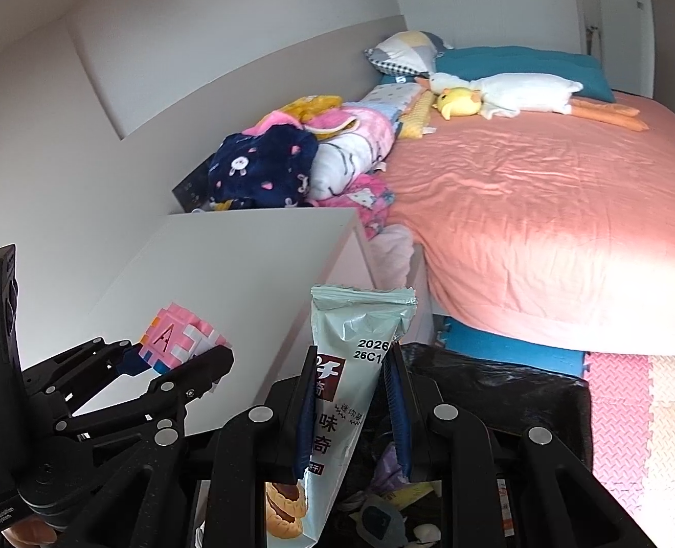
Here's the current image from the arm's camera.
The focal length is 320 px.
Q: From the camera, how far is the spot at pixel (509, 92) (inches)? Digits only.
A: 41.9
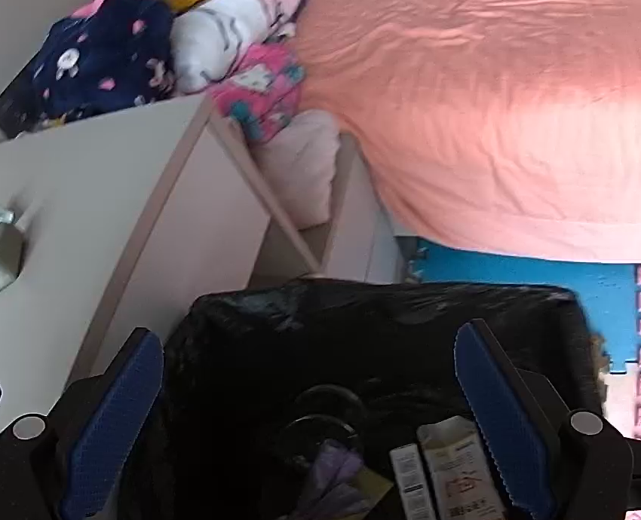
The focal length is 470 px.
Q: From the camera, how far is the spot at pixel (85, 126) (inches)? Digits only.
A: 18.5
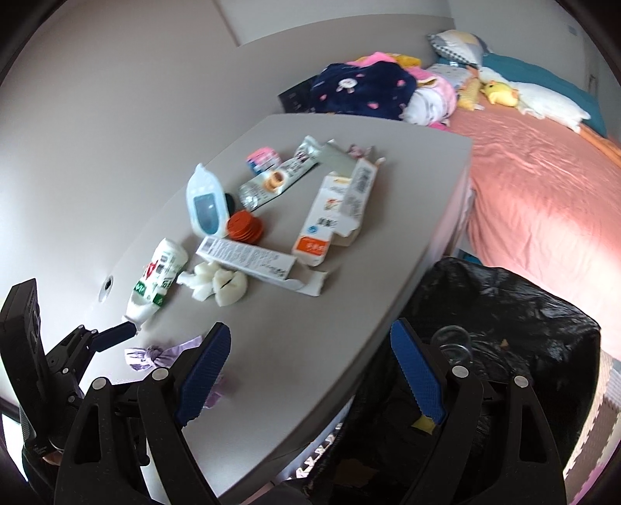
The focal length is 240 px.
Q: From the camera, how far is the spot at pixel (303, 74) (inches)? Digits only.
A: 20.9
